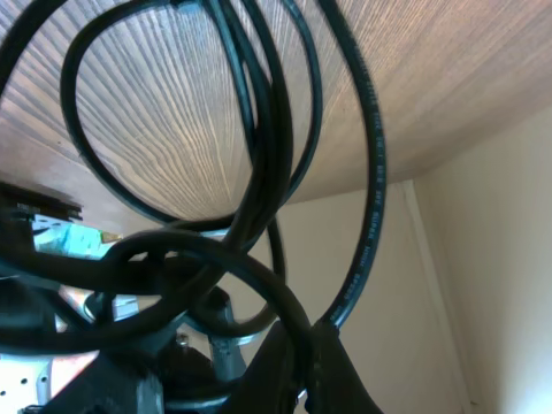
Camera distance of pixel <7, 163>?
about 36.8 cm

From the camera, how far is pixel <329, 390>?
about 6.0 cm

Please tell me the depth of pixel <460, 289> as seen from the camera.
about 91.2 cm

Check whether pixel <478, 133> lies at a greater depth than pixel <30, 138>. Write 1 for yes and 0 for no.
1

From the camera's point of view, is pixel <355, 122> or pixel <329, 257> farther away?
pixel <329, 257>

Pixel <329, 257> and pixel <460, 289>: distance?
about 34.3 cm

